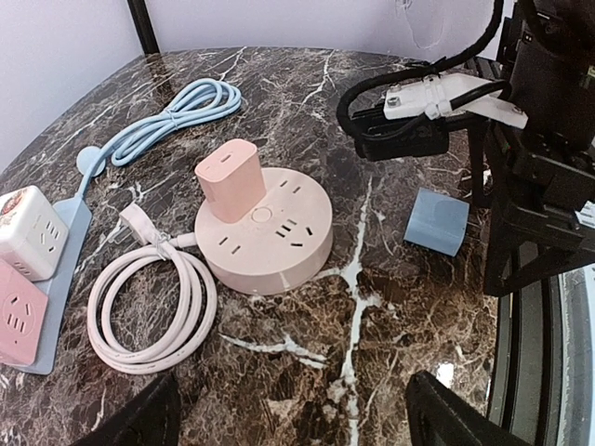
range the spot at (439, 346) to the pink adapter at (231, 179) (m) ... 0.17
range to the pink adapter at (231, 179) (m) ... 0.20
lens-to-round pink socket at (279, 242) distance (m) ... 0.21
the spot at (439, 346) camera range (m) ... 0.18
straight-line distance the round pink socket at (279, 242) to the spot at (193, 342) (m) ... 0.09
